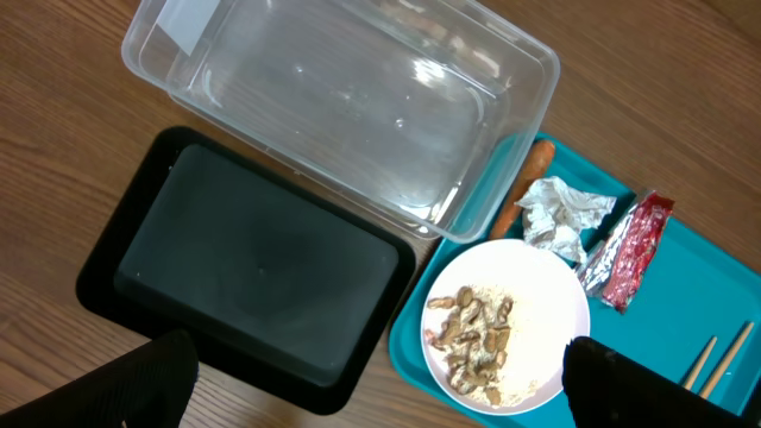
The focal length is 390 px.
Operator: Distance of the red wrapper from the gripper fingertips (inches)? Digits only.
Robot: 15.6
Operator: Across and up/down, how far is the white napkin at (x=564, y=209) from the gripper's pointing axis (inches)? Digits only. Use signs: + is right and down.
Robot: 7.2, 3.7
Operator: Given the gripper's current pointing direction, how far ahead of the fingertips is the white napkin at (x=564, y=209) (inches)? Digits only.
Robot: 11.0
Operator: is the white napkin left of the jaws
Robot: No.
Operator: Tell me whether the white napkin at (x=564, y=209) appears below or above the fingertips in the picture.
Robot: Above.
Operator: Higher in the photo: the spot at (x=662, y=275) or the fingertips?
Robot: The spot at (x=662, y=275).
